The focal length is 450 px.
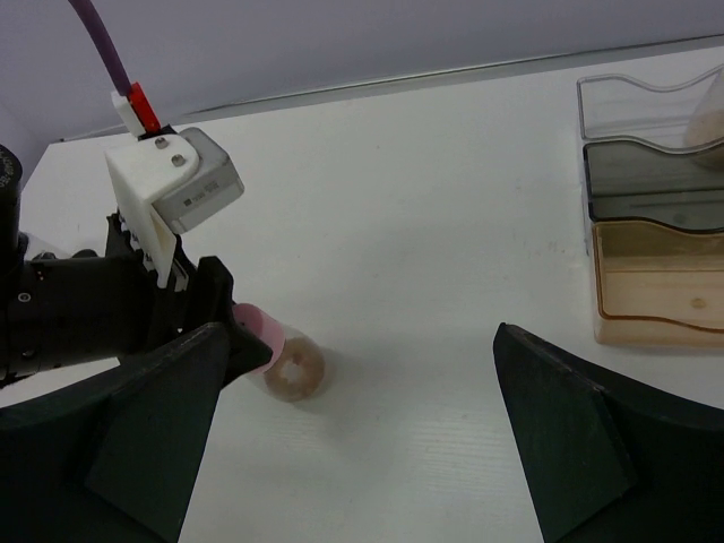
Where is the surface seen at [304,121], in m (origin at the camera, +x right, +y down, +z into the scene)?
(-0.073, -0.203, 0.610)

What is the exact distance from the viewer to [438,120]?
1.737ft

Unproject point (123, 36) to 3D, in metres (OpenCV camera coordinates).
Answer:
(-0.334, -0.333, 0.629)

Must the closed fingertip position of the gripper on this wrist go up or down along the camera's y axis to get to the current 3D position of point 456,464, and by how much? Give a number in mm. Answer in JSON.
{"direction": "down", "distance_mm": 133}

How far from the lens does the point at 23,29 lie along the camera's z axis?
2.123 feet

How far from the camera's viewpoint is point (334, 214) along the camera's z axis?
512 millimetres

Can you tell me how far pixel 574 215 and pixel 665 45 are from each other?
256 millimetres

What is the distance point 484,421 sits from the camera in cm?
35.8

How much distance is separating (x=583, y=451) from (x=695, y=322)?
1.086ft

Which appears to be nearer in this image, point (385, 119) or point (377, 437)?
point (377, 437)

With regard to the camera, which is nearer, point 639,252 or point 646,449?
point 646,449

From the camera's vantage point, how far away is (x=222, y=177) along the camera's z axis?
20.9cm

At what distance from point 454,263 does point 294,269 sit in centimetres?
17.4

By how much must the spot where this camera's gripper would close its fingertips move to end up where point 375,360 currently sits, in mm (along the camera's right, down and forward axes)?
(16, 63, 264)

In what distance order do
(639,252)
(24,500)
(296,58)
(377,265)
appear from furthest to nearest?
(296,58)
(377,265)
(639,252)
(24,500)

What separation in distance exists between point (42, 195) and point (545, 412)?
2.895ft

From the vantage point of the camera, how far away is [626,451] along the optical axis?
73mm

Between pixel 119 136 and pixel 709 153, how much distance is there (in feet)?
2.665

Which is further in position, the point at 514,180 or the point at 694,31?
the point at 694,31

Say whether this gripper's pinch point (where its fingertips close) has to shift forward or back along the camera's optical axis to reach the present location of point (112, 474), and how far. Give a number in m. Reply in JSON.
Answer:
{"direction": "back", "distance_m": 0.066}

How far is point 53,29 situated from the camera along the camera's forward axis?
2.094ft

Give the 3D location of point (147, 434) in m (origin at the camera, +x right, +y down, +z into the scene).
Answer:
(-0.046, 0.036, 0.096)

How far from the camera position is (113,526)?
0.083m

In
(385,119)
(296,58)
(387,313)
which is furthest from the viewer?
(296,58)

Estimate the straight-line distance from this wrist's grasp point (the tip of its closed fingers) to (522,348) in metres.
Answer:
0.052

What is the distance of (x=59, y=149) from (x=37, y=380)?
1.521ft

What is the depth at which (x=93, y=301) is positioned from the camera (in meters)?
0.220
